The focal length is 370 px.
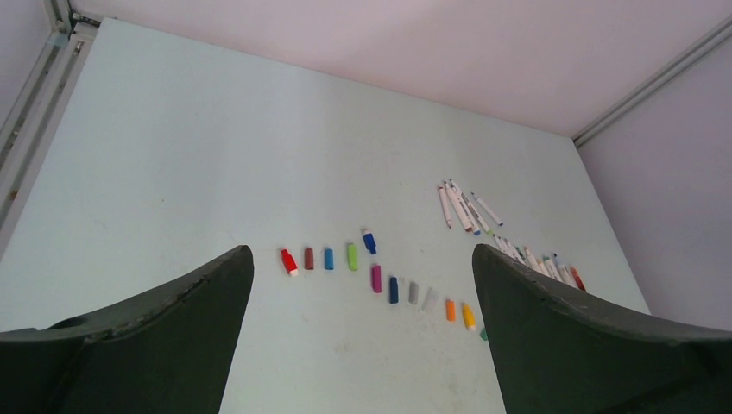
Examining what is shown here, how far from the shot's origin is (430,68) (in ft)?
2.55

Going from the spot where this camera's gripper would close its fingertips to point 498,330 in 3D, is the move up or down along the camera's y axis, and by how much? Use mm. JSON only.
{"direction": "down", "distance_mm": 22}

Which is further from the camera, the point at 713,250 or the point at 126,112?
the point at 713,250

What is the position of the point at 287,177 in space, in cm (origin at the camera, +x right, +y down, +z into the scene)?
(-13.2, -5.0, 60.1)

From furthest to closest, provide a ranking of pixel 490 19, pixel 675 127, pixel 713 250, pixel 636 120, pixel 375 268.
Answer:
pixel 636 120
pixel 675 127
pixel 713 250
pixel 490 19
pixel 375 268

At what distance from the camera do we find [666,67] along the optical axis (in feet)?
2.75

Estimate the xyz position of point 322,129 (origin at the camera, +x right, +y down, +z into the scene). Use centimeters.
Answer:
(-8.5, -14.3, 67.8)

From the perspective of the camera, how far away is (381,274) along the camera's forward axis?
583 millimetres

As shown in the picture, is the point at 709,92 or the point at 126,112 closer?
the point at 126,112

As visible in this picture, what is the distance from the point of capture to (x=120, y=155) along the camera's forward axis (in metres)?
0.51

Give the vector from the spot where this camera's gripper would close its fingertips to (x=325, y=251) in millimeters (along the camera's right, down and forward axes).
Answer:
(-62, 48, 412)

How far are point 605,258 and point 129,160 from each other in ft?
3.07

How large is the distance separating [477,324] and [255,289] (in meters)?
0.36

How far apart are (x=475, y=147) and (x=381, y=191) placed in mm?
294

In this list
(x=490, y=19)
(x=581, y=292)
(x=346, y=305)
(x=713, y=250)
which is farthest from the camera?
(x=713, y=250)

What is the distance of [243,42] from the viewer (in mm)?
681

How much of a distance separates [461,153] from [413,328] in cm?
40.7

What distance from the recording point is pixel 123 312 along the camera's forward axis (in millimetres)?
81

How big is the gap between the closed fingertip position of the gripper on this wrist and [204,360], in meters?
0.07

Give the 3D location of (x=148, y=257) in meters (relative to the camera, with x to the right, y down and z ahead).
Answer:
(-0.277, 0.062, 0.463)

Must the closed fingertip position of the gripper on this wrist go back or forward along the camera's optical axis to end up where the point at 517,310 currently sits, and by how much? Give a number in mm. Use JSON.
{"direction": "back", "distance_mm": 45}

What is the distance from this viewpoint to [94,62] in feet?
1.84

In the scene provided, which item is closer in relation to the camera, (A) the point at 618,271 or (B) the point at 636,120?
(A) the point at 618,271

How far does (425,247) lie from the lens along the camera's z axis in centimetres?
64.4

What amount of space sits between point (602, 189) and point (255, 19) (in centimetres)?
92.3

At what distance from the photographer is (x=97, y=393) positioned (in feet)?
0.21

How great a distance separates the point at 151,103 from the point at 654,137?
105.6 centimetres
